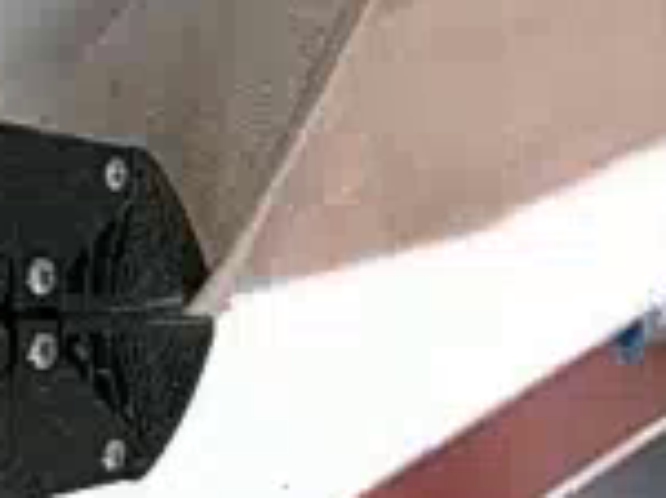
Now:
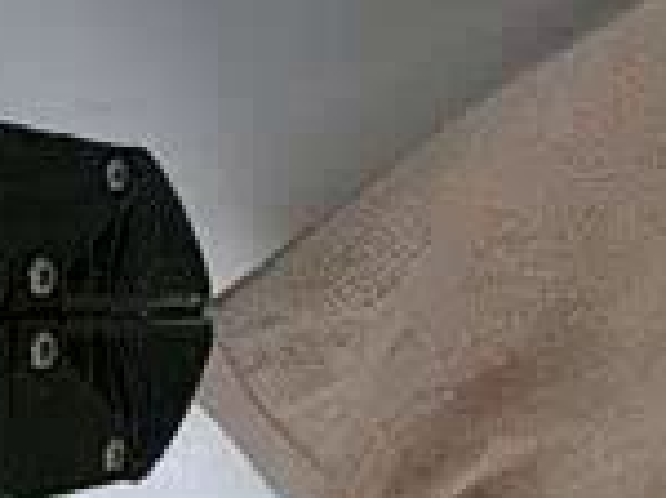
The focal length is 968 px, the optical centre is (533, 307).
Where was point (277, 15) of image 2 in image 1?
out of view
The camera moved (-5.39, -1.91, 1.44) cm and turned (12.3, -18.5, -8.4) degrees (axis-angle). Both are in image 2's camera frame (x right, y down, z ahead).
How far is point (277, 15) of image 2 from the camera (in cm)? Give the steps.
In image 1: out of view, so can't triangulate
Estimated depth: about 25.9 cm
